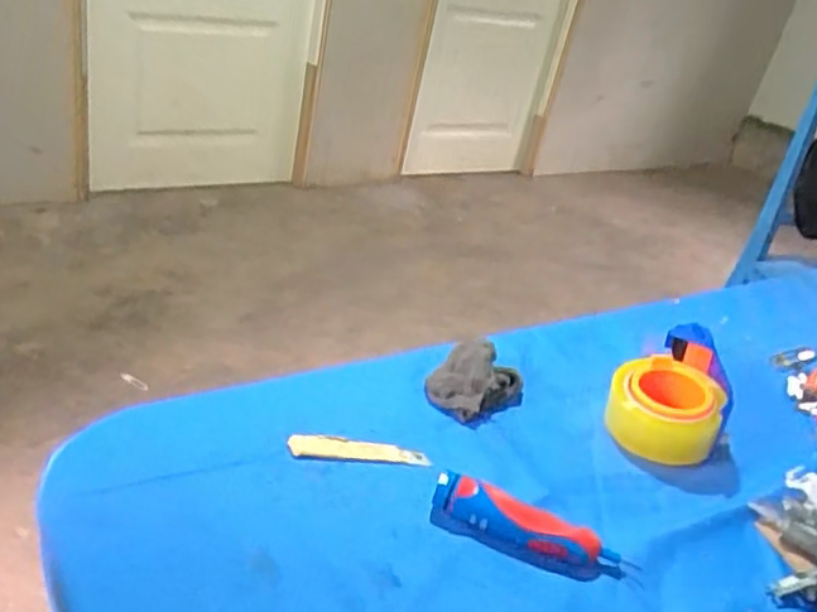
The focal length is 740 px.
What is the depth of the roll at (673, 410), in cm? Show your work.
Opposite edges: (605, 403), (726, 403)
Physical span across the view: about 11.7 cm
Apparent span = 726 - 605 = 121 px
Depth = focal length * physical span / apparent span = 740 * 11.7 / 121 = 71.6 cm
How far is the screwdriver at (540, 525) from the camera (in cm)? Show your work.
Opposite edges: (437, 480), (634, 567)
Physical span across the view: about 16.4 cm
Apparent span = sqrt((634 - 437)^2 + (567 - 480)^2) = 215 px
Depth = focal length * physical span / apparent span = 740 * 16.4 / 215 = 56.4 cm
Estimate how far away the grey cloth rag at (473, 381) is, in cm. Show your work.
Opposite edges: (493, 343), (432, 405)
Physical span across the view: about 8.5 cm
Apparent span = sqrt((493 - 432)^2 + (405 - 343)^2) = 87 px
Depth = focal length * physical span / apparent span = 740 * 8.5 / 87 = 72.3 cm
